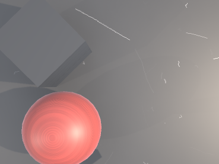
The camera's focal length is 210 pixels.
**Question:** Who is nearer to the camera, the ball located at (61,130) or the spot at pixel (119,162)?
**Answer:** The ball located at (61,130)

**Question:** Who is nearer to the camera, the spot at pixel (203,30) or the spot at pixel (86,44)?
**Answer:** The spot at pixel (86,44)

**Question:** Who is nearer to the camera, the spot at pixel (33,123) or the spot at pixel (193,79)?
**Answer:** The spot at pixel (33,123)

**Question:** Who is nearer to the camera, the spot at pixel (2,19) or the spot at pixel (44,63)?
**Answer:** The spot at pixel (44,63)

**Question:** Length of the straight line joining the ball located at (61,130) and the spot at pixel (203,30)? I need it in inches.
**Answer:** 5.9 inches

